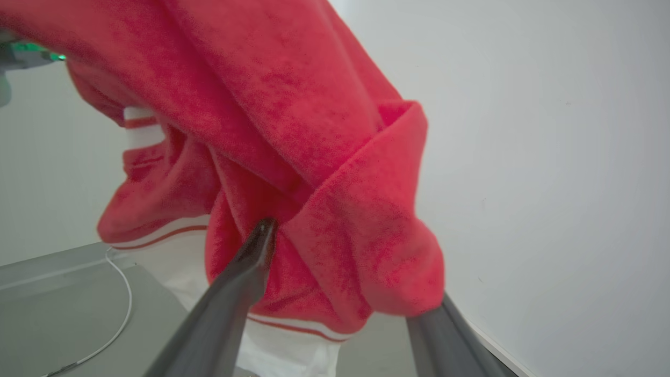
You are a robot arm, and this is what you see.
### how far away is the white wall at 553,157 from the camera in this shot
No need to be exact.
397 mm

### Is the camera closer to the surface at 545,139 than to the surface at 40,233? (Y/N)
Y

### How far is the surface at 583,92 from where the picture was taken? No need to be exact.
363 mm

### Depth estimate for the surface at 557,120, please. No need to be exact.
388 mm

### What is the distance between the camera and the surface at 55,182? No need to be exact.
529 mm

